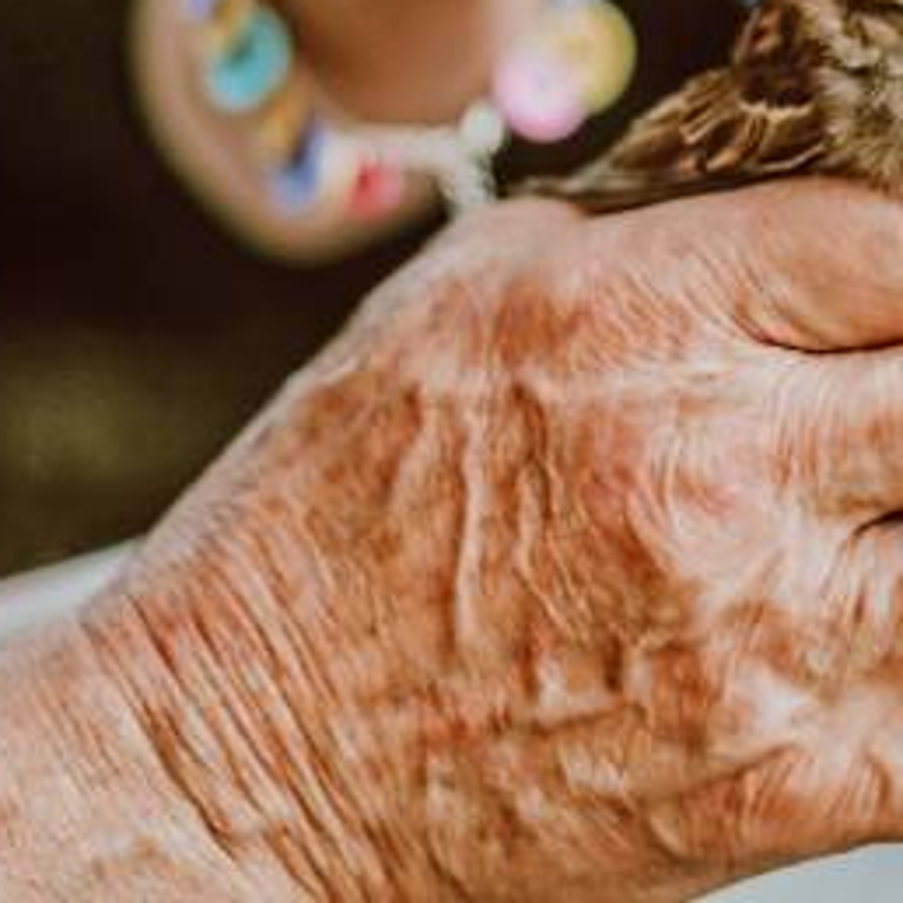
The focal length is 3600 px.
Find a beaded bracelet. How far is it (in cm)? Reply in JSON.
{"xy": [348, 145], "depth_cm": 44.6}
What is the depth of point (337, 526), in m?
0.354
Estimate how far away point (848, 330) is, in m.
0.343
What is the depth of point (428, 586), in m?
0.350
